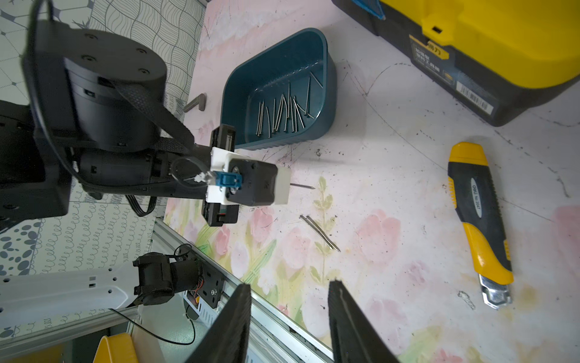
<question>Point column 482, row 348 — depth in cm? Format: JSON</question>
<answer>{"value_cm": 20.7}</answer>
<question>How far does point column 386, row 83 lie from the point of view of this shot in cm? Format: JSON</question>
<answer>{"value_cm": 30.0}</answer>
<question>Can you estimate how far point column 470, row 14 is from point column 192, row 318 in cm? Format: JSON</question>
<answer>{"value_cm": 65.6}</answer>
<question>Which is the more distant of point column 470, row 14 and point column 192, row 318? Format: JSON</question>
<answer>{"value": "point column 192, row 318"}</answer>
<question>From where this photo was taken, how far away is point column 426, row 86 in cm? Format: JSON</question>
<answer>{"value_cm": 26.8}</answer>
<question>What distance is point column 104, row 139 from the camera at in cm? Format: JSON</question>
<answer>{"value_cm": 15.5}</answer>
